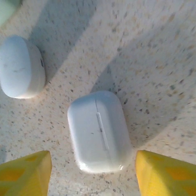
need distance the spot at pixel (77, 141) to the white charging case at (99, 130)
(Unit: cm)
1.9 cm.
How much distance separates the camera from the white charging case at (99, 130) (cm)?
11.2 cm.
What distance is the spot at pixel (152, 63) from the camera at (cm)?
12.2 cm.
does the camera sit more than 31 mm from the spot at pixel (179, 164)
Yes.
